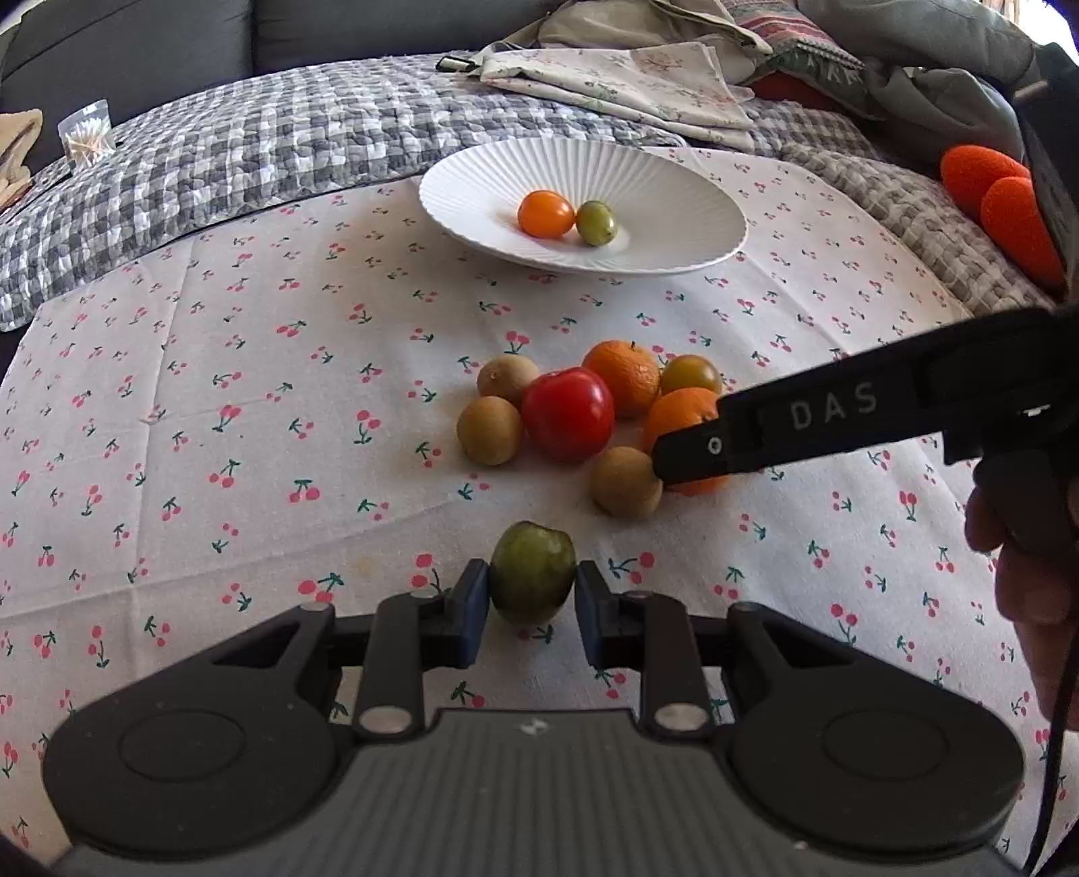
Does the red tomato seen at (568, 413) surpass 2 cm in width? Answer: yes
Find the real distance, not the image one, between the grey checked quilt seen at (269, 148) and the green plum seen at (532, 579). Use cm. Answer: 42.4 cm
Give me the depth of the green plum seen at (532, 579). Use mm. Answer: 142 mm
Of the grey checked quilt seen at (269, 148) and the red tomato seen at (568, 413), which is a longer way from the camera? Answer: the grey checked quilt
